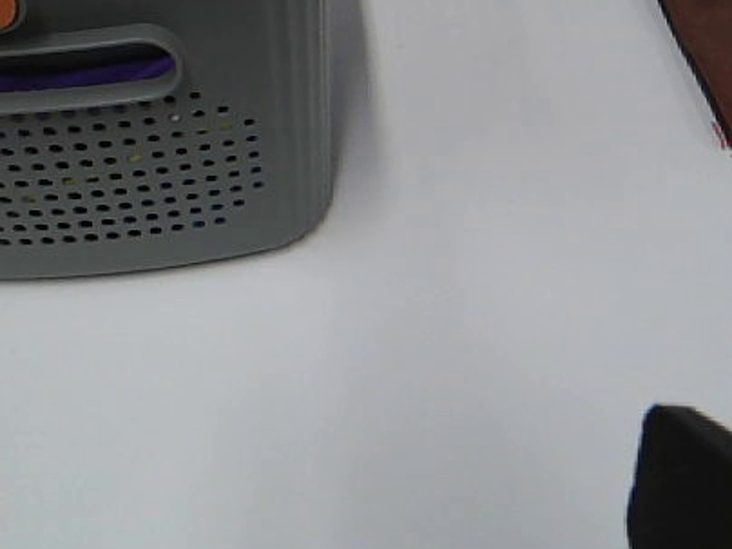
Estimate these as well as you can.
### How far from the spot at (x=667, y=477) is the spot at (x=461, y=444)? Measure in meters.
0.273m.

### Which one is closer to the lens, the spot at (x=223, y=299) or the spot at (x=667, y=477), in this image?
The spot at (x=667, y=477).

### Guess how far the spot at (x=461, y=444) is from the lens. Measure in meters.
0.383m.

